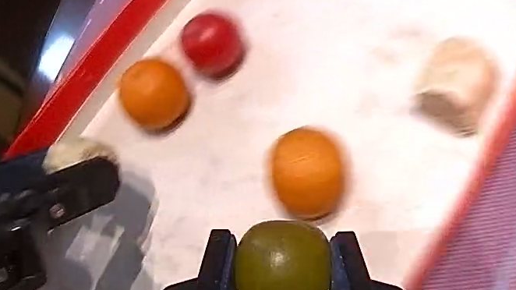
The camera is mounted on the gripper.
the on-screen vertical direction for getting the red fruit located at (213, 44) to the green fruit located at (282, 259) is down
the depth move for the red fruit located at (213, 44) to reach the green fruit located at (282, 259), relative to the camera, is closer
